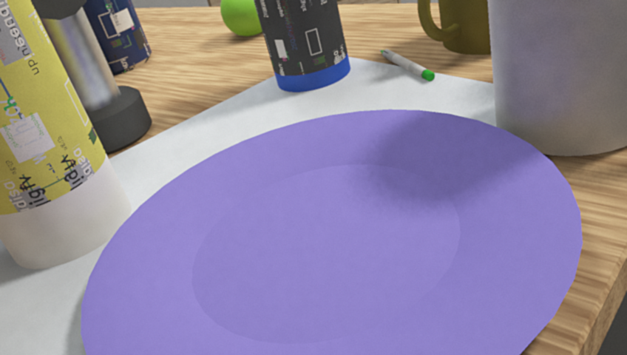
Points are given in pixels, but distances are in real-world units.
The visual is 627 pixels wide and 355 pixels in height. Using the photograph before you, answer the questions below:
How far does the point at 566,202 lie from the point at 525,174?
0.101 ft

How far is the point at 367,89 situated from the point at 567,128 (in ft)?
0.577

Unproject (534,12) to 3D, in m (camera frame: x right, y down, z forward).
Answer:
(0.106, -0.079, 0.264)

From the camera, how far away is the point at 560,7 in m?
0.256

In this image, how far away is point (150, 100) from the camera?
0.535 meters

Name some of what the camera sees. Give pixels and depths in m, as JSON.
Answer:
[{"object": "pen", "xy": [408, 65], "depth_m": 0.438}]

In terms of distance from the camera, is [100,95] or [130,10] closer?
[100,95]

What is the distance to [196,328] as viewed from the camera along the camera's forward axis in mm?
240

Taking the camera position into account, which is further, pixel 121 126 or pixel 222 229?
pixel 121 126

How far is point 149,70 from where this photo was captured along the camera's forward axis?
62.4 cm

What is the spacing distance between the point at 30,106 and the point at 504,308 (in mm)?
246

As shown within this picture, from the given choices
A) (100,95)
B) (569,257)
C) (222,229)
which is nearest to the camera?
(569,257)

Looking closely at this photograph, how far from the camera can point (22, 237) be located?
0.310m

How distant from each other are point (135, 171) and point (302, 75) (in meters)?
0.152

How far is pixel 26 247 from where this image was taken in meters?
0.314

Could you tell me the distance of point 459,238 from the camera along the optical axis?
0.254 m

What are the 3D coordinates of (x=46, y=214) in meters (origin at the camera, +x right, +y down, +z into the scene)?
(-0.148, 0.020, 0.305)

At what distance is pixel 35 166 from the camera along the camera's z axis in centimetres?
29.2
